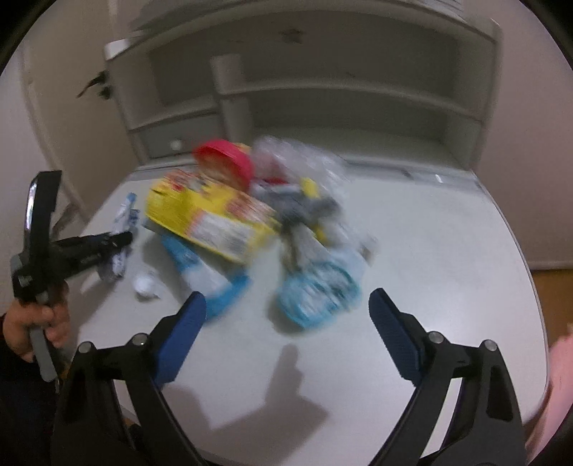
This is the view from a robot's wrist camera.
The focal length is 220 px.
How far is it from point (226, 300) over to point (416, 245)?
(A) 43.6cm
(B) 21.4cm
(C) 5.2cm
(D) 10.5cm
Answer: B
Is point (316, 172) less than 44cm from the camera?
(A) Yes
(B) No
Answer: A
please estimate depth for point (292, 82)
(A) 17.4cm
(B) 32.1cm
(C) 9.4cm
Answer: B
